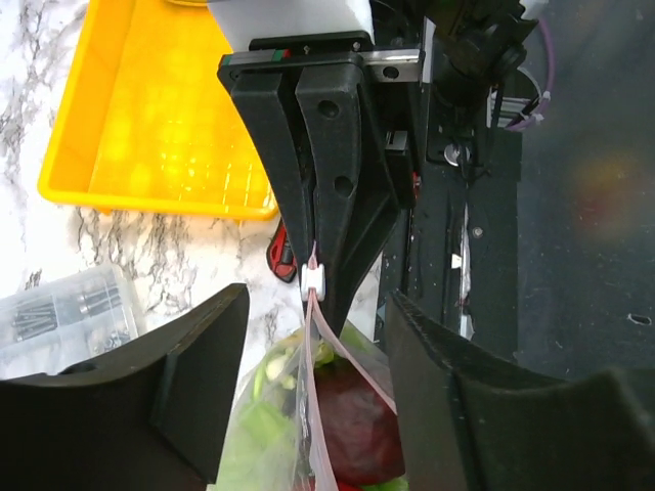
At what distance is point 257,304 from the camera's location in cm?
43.6

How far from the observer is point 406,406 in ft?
0.351

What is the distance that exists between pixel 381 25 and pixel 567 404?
0.187 meters

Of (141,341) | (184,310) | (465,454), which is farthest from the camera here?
(184,310)

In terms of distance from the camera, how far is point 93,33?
1.499ft

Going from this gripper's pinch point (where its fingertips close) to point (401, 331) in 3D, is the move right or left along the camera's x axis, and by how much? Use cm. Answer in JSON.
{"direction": "right", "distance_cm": 2.7}

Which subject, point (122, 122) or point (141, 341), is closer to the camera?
point (141, 341)

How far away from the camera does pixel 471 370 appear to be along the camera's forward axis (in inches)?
3.01

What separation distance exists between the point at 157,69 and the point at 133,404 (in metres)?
0.541

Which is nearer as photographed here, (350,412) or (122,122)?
(350,412)

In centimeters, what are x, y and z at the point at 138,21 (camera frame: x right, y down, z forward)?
(-25.2, -30.0, 52.1)

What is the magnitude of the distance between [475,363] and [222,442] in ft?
0.262

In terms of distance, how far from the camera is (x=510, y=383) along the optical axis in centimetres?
6.8

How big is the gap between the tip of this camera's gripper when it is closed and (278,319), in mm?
293

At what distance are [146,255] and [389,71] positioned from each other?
1.260 feet

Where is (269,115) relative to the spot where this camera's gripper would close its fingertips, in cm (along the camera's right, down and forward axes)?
(-1.7, -7.0, 0.3)

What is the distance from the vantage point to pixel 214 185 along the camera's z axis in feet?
1.530

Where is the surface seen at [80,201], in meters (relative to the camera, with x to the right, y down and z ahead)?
(-0.250, -0.050, 0.398)

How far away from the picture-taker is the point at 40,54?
0.511 metres

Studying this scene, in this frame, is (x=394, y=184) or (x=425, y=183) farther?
(x=425, y=183)

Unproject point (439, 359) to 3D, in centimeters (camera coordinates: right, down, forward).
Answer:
(2.3, 2.3, 8.3)

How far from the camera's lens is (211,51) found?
51.3 cm

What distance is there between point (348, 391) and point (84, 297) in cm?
31.4

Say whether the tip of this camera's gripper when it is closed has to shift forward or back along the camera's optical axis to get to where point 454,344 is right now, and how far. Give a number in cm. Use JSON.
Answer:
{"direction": "back", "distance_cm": 5.6}

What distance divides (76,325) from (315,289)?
336 millimetres

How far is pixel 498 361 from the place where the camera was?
0.084 m

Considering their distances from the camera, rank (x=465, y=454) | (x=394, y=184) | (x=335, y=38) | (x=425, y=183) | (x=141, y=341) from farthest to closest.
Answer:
(x=425, y=183), (x=394, y=184), (x=335, y=38), (x=141, y=341), (x=465, y=454)
